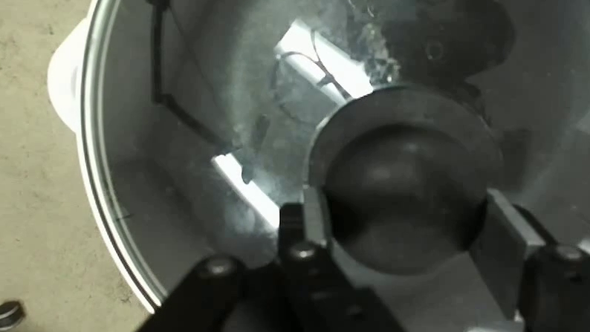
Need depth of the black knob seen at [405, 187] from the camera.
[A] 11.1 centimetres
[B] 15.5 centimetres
[B]
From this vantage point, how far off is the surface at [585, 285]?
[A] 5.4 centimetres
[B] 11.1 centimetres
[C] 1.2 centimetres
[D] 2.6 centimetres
[B]
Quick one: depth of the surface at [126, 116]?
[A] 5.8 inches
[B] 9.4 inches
[B]
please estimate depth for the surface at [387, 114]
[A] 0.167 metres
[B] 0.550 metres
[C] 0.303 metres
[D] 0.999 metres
[A]
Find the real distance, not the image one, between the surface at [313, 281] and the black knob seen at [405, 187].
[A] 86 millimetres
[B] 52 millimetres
[B]
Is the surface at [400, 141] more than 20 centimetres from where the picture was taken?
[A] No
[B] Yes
[A]
